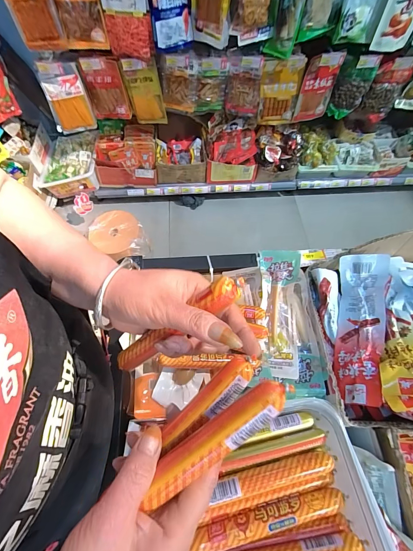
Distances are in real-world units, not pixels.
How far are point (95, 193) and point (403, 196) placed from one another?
1880mm

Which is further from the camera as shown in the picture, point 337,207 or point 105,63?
point 337,207

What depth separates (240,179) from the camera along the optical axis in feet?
5.08

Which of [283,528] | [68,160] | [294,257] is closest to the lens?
[283,528]

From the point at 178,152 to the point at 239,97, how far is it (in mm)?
421

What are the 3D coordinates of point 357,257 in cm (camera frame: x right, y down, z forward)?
(26.5, -3.1, 49.0)

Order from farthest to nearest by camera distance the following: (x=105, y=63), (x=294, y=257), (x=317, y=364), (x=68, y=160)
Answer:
1. (x=68, y=160)
2. (x=105, y=63)
3. (x=294, y=257)
4. (x=317, y=364)

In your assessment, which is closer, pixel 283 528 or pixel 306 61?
pixel 283 528

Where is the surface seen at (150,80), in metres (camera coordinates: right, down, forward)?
(-0.236, -0.831, 1.193)

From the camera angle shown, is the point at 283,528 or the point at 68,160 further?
the point at 68,160

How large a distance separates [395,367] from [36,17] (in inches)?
58.48

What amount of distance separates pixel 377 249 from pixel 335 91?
1.21 m

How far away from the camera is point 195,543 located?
11.09 inches

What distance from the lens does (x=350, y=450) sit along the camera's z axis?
31.4cm

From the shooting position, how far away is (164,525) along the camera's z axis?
0.591ft

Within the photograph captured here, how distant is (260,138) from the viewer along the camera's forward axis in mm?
1514

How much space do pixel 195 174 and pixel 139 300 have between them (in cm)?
139.6

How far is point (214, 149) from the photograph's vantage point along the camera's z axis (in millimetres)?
1442

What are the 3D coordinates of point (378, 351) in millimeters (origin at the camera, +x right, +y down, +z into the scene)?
(259, 115, 416)

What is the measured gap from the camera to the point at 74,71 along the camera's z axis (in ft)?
3.72

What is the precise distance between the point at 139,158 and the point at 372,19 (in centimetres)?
111.3

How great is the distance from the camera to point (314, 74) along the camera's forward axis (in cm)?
122.9

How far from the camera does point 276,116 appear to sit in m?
1.34
